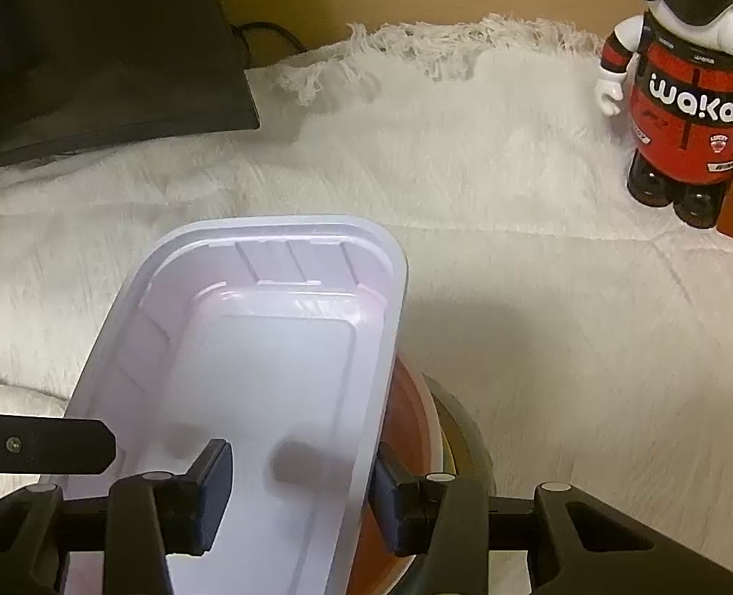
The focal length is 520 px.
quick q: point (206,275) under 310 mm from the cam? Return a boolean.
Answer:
True
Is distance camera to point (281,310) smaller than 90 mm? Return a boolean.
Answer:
False
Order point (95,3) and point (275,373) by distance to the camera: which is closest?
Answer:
Point (275,373)
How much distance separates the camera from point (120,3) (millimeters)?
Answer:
Approx. 335 mm
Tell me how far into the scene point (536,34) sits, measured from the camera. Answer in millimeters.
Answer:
Approx. 386 mm
